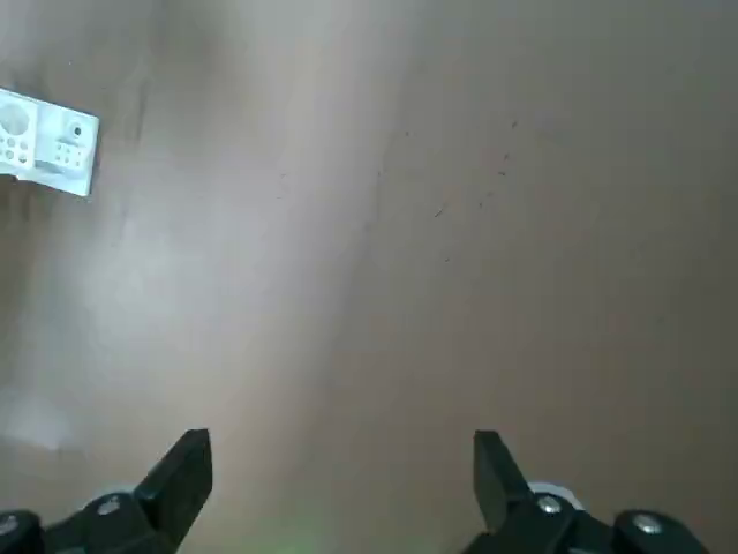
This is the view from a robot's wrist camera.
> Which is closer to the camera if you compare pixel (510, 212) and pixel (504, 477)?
pixel (504, 477)
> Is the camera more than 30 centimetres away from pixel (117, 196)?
yes
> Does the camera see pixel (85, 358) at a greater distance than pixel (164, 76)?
yes
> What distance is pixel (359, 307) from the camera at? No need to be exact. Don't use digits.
fifty-seven centimetres
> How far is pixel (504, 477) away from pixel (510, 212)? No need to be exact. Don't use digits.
forty-six centimetres
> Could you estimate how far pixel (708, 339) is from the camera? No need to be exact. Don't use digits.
fifty-four centimetres
